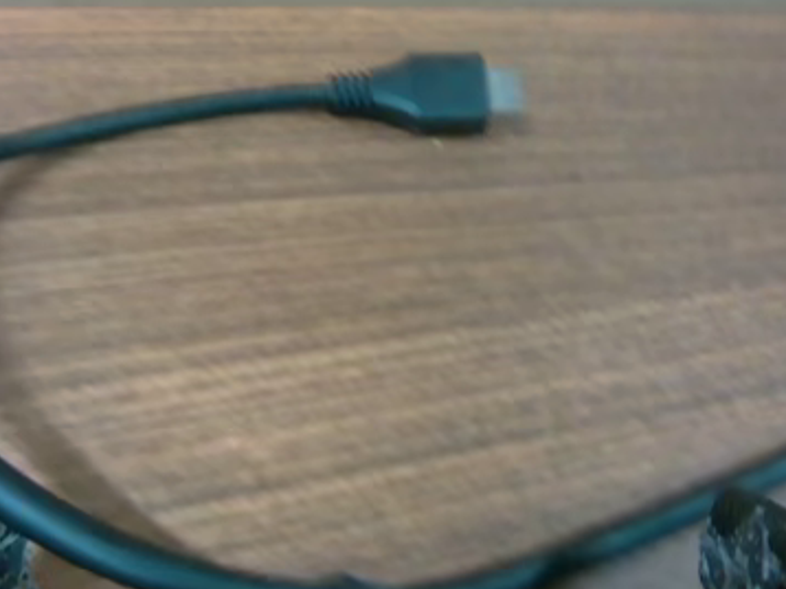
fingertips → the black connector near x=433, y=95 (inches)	4.9
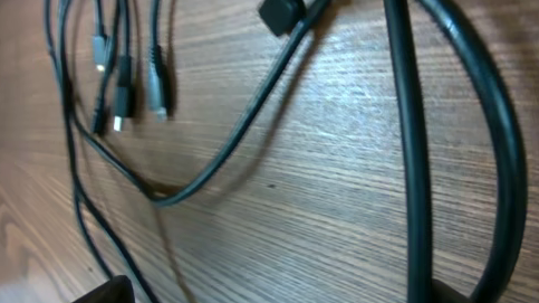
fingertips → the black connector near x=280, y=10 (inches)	4.2
